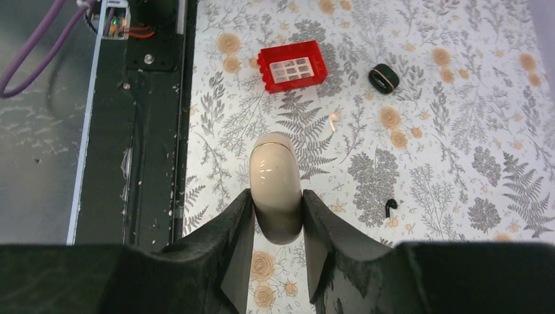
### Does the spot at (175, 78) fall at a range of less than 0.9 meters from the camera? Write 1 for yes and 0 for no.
1

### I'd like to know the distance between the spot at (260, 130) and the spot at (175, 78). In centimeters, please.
15.5

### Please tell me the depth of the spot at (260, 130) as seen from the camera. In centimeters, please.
44.8

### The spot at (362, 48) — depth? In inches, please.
20.4

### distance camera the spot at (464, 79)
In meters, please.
0.541

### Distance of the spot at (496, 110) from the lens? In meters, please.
0.537

